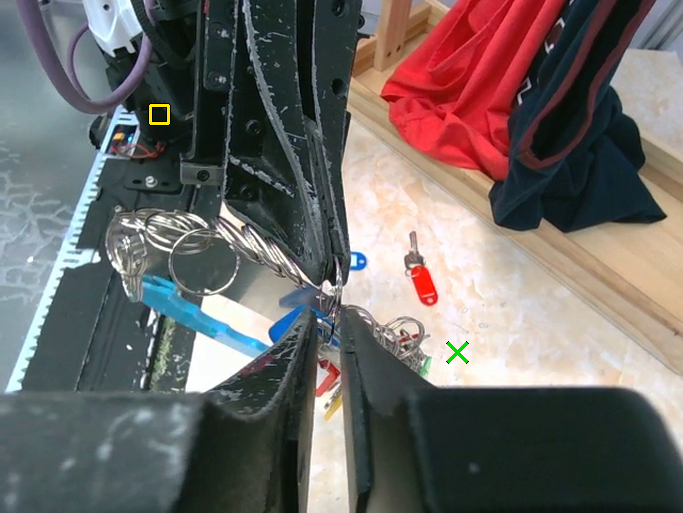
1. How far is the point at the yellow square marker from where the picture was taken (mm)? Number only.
499
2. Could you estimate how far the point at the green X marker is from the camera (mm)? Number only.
448
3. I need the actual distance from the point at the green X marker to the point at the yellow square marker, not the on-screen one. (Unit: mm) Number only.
441
